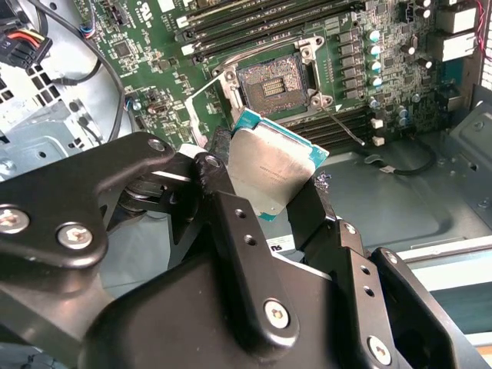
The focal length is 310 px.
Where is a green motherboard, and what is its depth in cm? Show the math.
Pixel: (293, 61)
Edges: (119, 74), (442, 74)
Size in the image = 442 − 119 = 323 px
Real size ≈ 29.9 cm
Distance = focal length × real size / size in the image = 310 × 29.9 / 323 = 28.7 cm
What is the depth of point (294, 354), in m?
0.064
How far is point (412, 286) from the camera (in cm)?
9.6
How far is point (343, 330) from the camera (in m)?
0.074
